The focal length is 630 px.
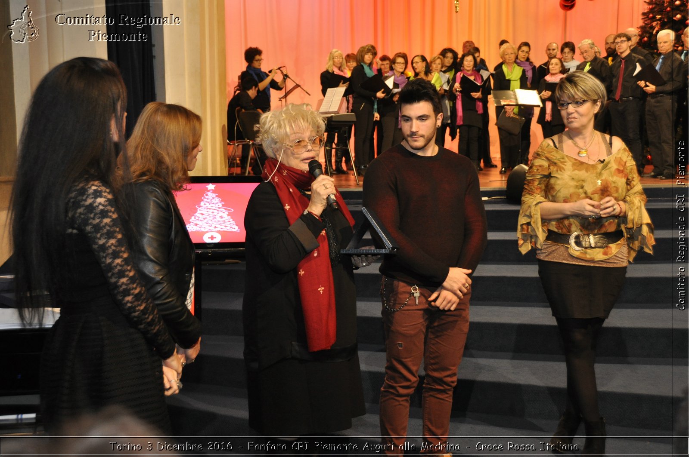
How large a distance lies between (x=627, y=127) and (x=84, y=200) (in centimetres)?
785

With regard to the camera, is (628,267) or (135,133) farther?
(628,267)

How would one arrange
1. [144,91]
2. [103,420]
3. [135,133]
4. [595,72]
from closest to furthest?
[103,420] → [135,133] → [144,91] → [595,72]

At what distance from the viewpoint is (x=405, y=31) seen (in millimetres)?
12570

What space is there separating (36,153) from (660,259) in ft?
14.6

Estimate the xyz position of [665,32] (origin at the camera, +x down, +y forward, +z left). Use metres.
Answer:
(-2.29, 7.32, -3.73)

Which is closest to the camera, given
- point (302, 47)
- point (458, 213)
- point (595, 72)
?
point (458, 213)

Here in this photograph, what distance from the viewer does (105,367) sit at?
1.70m

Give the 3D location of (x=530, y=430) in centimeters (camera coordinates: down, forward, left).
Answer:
(106, 330, -97)

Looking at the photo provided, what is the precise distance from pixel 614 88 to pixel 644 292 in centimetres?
476

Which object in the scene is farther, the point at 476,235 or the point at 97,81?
the point at 476,235

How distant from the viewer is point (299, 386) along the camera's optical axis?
234 centimetres

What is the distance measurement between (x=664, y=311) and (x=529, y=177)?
6.24ft

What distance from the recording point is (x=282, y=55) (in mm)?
12172

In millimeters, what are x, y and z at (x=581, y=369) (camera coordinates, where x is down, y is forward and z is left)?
(618, 2766, -1042)

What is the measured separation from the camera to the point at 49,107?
1590mm

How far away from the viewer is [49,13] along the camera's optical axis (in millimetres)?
4637

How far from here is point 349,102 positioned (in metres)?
9.48

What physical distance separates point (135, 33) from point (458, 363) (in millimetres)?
4232

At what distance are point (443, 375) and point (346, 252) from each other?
2.46 feet

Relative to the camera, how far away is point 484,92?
935 cm

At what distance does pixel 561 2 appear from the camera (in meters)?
12.1

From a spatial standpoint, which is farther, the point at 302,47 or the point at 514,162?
the point at 302,47
